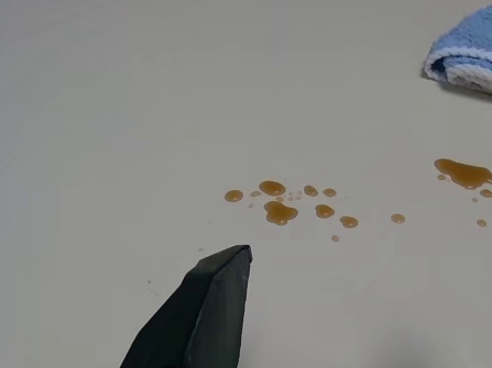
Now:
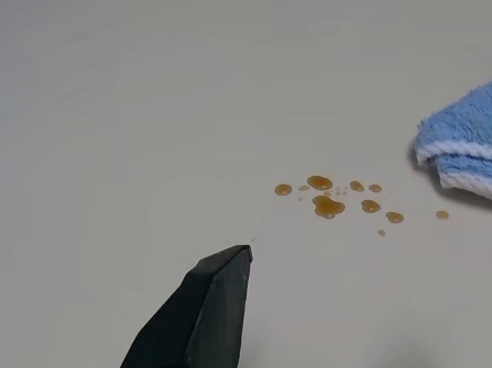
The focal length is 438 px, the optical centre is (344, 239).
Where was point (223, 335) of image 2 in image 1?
on the gripper
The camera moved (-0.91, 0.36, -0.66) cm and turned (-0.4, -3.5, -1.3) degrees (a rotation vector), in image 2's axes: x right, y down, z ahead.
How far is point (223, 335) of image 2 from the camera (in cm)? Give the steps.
Same point in image 1: it moves with the camera, so can't triangulate
Depth: about 10.1 cm
